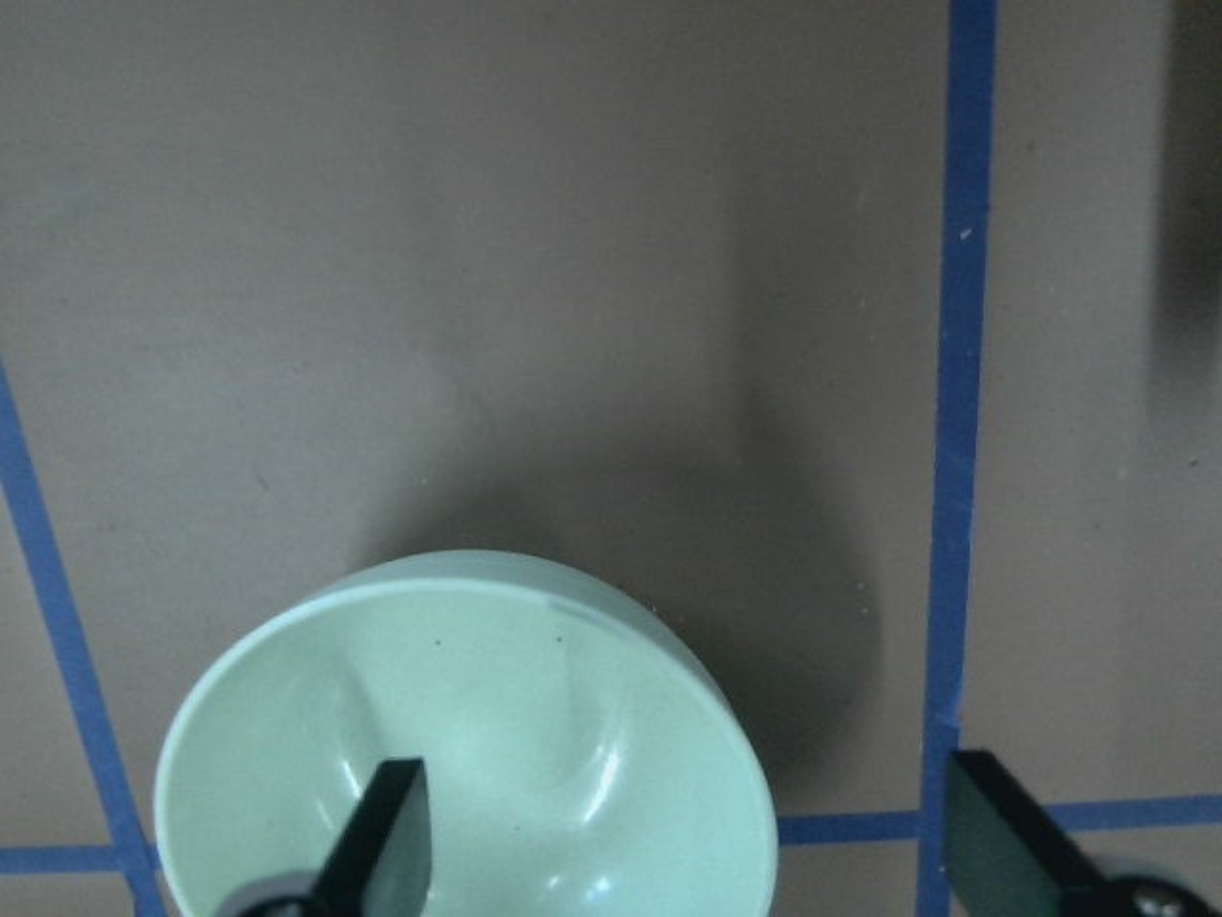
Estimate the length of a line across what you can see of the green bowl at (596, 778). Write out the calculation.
Real size: about 11.7 cm
Edge pixels: (168, 734), (743, 734)
Apparent size = 743 - 168 = 575 px
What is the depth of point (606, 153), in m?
0.199
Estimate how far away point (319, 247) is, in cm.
20.8
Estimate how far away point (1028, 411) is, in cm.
21.3
